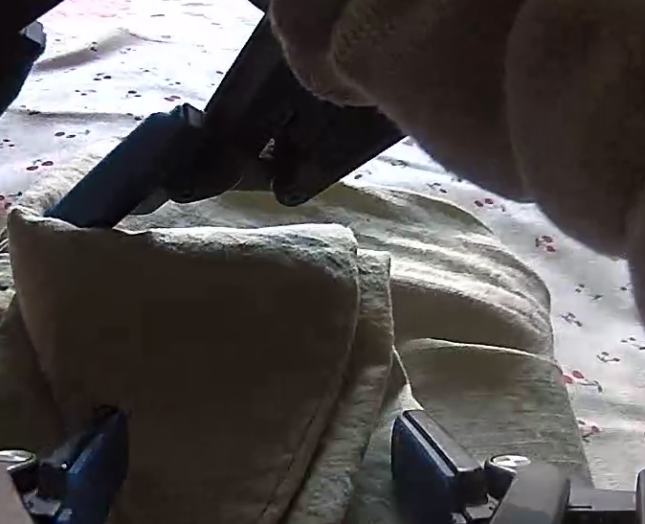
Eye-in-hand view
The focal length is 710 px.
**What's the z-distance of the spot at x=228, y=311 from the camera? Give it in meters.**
0.161 m

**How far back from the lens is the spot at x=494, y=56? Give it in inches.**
2.6 in

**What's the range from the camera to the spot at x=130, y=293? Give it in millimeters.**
160 mm

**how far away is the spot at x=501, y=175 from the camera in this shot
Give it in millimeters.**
74 mm

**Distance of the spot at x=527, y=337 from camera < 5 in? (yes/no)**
no

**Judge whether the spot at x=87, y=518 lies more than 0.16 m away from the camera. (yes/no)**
no

